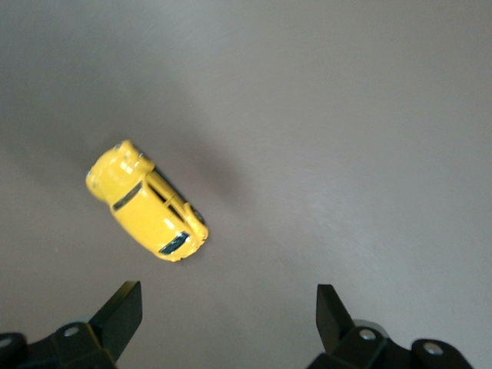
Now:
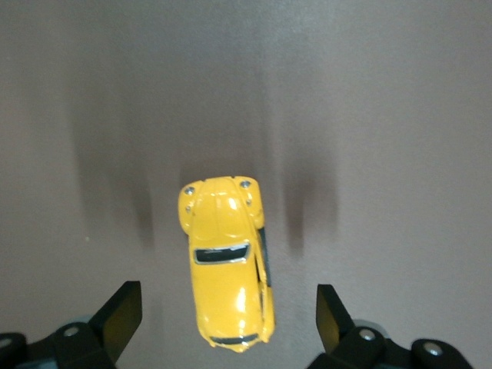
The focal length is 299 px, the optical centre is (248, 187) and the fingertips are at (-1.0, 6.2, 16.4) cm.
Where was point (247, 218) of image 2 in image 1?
[135, 168]
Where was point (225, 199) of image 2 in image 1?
[113, 164]
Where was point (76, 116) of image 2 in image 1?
out of view
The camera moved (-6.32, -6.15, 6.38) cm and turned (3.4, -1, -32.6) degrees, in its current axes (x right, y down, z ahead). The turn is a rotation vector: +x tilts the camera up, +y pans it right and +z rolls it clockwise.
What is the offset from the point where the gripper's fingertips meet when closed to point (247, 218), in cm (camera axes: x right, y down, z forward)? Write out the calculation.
In image 1: (135, 168)
Lens distortion: small
Corrected for the turn = (135, 168) rotated by (-3.4, 1, 32.6) degrees = (164, 129)
Disparity in y = 129 - 218 = -89 px
Pixels from centre = 129 - 187 = -58 px
Depth = (focal length * move down - pixels from centre * move ahead) / disparity = (299 * (-6.15) - (-58) * 6.38) / (-89) = (-1838.85 - (-370.04)) / (-89) = -1468.81 / (-89) = 16.5 cm
Right of the camera = (x - centre x) * depth / focal length = (247 - 248) * 16.5 / 299 = -0.1 cm
Down from the camera = (y - centre y) * depth / focal length = (218 - 187) * 16.5 / 299 = 1.7 cm
Offset = (right, down, depth) - fingertips = (-0.1, 1.7, 16.5) - (-1.0, 6.2, 16.4) = (0.9, -4.5, 0.1) cm
Between the fingers? no
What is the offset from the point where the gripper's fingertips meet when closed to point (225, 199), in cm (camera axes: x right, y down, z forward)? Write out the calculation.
In image 1: (113, 164)
Lens distortion: small
Corrected for the turn = (113, 164) rotated by (-3.4, 1, 32.6) degrees = (148, 115)
Disparity in y = 115 - 199 = -84 px
Pixels from centre = 115 - 187 = -72 px
Depth = (focal length * move down - pixels from centre * move ahead) / disparity = (299 * (-6.15) - (-72) * 6.38) / (-84) = (-1838.85 - (-459.36)) / (-84) = -1379.49 / (-84) = 16.4 cm
Right of the camera = (x - centre x) * depth / focal length = (225 - 248) * 16.4 / 299 = -1.3 cm
Down from the camera = (y - centre y) * depth / focal length = (199 - 187) * 16.4 / 299 = 0.7 cm
Offset = (right, down, depth) - fingertips = (-1.3, 0.7, 16.4) - (-1.0, 6.2, 16.4) = (-0.3, -5.5, 0.0) cm
Between the fingers? no
